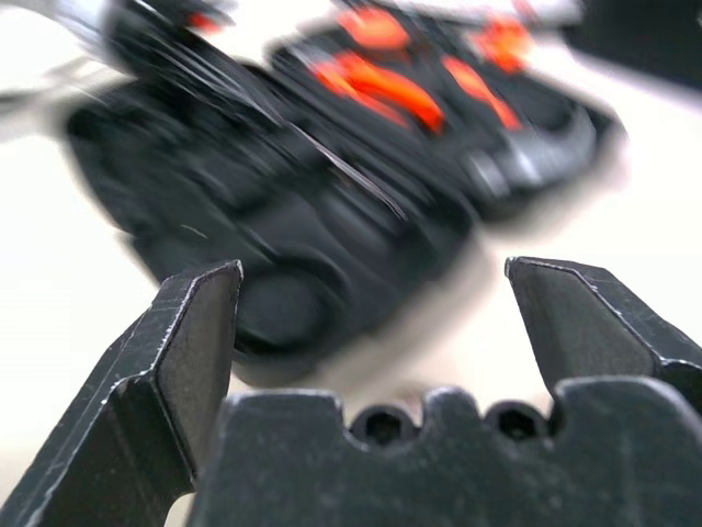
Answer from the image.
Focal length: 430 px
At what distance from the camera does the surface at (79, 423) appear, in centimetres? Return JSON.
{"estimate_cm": 5.2}

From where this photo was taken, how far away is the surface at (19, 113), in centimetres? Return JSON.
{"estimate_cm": 29.9}

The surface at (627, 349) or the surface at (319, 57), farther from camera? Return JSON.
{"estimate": "surface at (319, 57)"}

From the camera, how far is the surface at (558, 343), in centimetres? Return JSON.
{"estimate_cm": 8.3}

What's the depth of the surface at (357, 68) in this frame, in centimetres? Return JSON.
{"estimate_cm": 30.5}

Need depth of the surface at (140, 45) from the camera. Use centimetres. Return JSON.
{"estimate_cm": 25.2}

